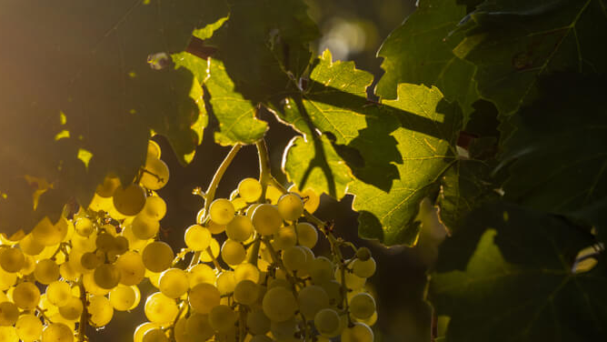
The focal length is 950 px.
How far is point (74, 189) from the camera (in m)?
0.41
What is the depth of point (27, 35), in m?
0.42
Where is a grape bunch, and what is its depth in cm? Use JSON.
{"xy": [246, 330], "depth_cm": 44.9}
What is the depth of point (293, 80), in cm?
45.9
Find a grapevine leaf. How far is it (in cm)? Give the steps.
Location: (413, 165)
Edges: (381, 241), (439, 90)
Span in the image = sqrt((439 - 381)^2 + (241 - 90)^2) = 162 px
True span ≈ 8.4 cm
Distance = focal length * true span / span in the image = 950 * 8.4 / 162 = 49.3 cm
